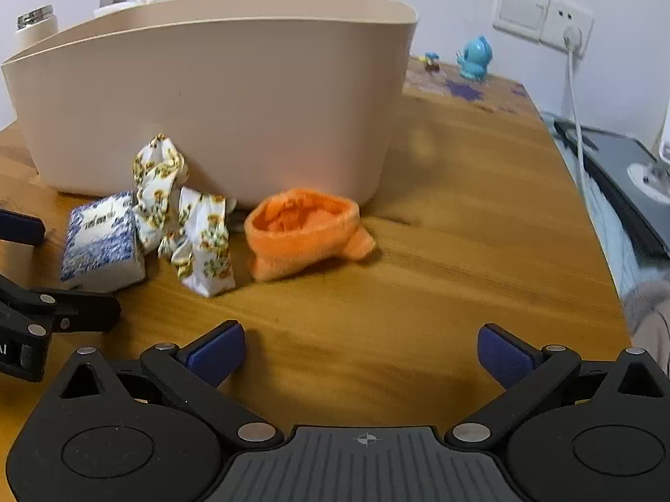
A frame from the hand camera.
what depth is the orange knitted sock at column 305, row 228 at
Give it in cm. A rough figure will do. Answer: 17 centimetres
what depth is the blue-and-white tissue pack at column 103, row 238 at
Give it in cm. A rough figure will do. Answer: 16 centimetres
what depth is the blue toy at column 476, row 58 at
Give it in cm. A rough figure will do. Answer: 48 centimetres
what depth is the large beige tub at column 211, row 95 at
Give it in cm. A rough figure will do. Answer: 15 centimetres
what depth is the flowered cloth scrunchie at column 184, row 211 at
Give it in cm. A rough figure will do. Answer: 15 centimetres
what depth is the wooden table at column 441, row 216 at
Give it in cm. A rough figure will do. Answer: 24 centimetres
